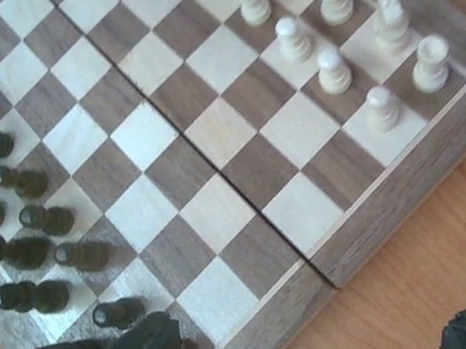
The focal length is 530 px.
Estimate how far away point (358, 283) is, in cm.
26.7
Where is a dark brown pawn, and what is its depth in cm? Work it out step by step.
Pixel: (51, 220)
Opposite edges: (19, 218), (72, 222)
Apparent span = √((72 − 19)² + (222 − 218)²) = 53 px
True span ≈ 2.8 cm
Depth = focal length × true span / apparent span = 530 × 2.8 / 53 = 28.0 cm
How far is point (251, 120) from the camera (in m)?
0.275
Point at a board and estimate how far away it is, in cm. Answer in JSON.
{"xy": [240, 187], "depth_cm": 26.6}
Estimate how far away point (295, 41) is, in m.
0.261
